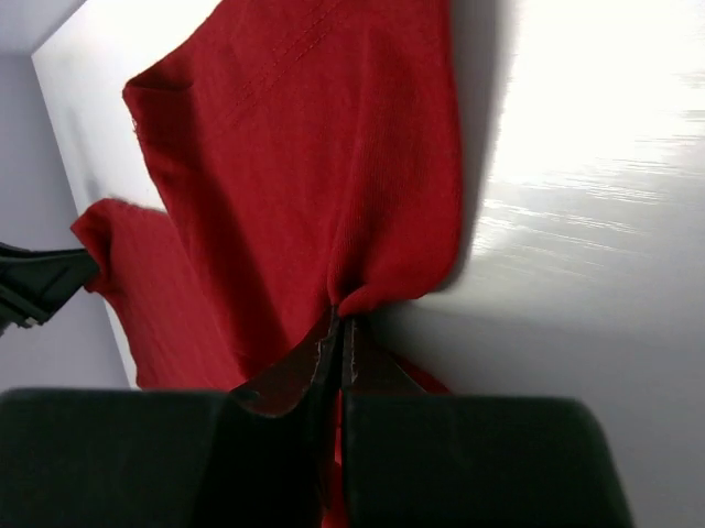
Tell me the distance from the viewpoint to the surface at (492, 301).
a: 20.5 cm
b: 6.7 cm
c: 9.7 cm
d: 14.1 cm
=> c
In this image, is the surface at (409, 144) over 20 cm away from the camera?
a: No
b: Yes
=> a
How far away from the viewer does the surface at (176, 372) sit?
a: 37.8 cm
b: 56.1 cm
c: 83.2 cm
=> a
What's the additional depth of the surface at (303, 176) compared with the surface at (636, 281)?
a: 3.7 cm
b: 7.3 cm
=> b
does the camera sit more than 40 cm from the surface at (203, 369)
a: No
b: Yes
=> a
